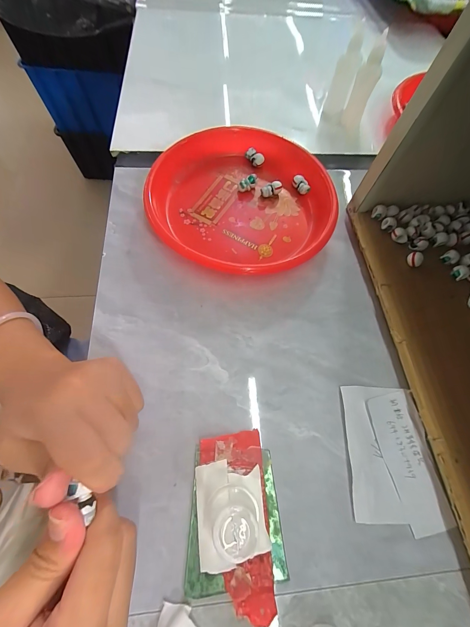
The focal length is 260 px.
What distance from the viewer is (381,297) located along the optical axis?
25.3 centimetres

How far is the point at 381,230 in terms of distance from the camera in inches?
11.17

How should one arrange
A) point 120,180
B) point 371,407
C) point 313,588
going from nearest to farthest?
point 313,588 < point 371,407 < point 120,180

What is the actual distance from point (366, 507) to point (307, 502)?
0.04 metres

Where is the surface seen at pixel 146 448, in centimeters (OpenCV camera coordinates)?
(-6.8, 10.3, 20.2)

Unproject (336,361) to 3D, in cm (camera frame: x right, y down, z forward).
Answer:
(9.2, 4.3, 24.0)

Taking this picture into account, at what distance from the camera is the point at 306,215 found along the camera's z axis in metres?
0.30

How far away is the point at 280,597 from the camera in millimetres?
174

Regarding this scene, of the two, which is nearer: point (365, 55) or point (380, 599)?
point (380, 599)

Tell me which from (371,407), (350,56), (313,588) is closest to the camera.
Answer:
(313,588)

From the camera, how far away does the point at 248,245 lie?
0.28 meters

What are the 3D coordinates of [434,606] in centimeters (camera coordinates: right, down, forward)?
(13.4, 19.7, 17.8)

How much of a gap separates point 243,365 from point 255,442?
61 mm

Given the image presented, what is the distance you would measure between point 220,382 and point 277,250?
0.15 m

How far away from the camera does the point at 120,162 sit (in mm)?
317

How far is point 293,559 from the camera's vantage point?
0.597 feet

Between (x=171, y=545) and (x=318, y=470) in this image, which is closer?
(x=171, y=545)

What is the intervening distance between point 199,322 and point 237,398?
0.08m

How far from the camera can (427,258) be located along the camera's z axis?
27.2 cm

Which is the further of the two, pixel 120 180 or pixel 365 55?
pixel 365 55

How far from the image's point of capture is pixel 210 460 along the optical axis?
19.8cm

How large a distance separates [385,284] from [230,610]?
0.28 metres

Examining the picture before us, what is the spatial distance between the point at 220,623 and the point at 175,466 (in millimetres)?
94
